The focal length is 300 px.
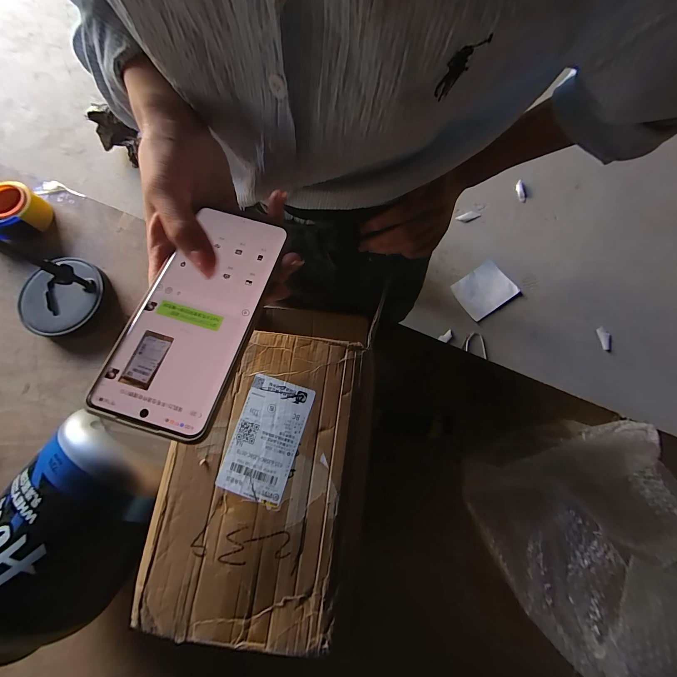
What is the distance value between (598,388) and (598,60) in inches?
55.67

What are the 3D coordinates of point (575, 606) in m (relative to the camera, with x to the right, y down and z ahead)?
(0.308, 0.349, 0.385)

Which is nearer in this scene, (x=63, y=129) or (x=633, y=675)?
(x=633, y=675)

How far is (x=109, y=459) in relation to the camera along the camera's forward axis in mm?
358

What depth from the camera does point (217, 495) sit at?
0.322m

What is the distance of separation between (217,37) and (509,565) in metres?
0.658

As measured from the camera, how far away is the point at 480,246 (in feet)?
4.992

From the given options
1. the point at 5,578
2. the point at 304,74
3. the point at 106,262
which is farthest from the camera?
the point at 106,262

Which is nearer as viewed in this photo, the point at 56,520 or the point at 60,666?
the point at 56,520

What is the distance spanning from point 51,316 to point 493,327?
62.57 inches

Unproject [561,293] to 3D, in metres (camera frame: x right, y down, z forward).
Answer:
(1.037, -0.210, 1.378)

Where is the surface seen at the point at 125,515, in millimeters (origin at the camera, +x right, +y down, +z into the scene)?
(-270, 224, 374)

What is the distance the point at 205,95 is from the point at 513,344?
1507 mm

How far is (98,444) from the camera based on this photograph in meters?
0.367

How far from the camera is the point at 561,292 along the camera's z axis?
1.377 meters

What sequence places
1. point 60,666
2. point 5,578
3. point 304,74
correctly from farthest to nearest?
1. point 60,666
2. point 5,578
3. point 304,74

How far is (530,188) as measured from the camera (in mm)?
1566

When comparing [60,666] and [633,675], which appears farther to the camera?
[60,666]

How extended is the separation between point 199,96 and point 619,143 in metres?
0.372

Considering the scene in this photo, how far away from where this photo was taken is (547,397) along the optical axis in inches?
21.09

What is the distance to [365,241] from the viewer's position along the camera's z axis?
0.354 metres

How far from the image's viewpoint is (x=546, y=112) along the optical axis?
301 mm

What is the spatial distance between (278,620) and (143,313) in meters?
0.322
